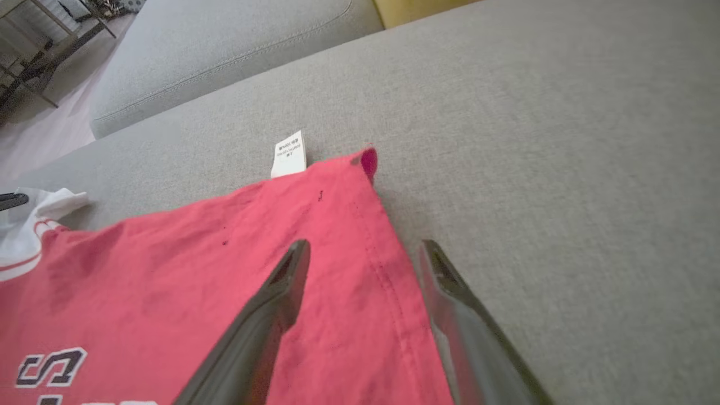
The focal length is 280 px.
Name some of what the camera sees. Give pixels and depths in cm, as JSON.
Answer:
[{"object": "white care label", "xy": [289, 153], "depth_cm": 20.1}, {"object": "red hem", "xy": [388, 270], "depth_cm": 13.9}, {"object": "sofa backrest", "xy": [225, 33], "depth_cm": 43.3}]

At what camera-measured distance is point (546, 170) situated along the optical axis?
0.155 m

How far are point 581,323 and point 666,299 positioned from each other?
0.039 metres

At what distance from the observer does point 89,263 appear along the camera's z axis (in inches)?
7.64

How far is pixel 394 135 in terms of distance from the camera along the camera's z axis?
0.193 meters

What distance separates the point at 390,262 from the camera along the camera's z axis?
0.139 metres

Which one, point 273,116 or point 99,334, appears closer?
point 99,334

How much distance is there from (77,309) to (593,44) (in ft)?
1.371

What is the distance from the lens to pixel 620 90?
0.169 m

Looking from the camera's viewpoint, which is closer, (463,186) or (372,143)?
(463,186)

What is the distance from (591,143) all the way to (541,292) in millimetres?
97

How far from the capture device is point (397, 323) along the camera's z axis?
0.429 feet

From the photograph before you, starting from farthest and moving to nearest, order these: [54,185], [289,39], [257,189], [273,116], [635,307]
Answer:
[289,39], [54,185], [273,116], [257,189], [635,307]

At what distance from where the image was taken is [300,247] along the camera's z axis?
103mm

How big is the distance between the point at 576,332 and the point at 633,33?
0.765ft

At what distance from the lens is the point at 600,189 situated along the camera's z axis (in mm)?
143

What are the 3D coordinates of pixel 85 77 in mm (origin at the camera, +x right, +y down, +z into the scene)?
(-1663, -895, 1597)

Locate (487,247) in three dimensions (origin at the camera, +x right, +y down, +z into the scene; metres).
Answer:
(0.066, 0.012, 0.144)
